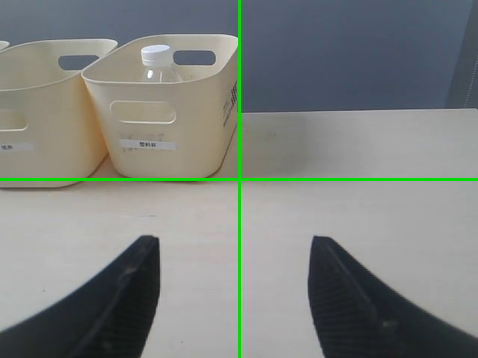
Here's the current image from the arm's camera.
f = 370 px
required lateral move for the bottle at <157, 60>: Left
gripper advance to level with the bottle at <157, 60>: 39.4 cm
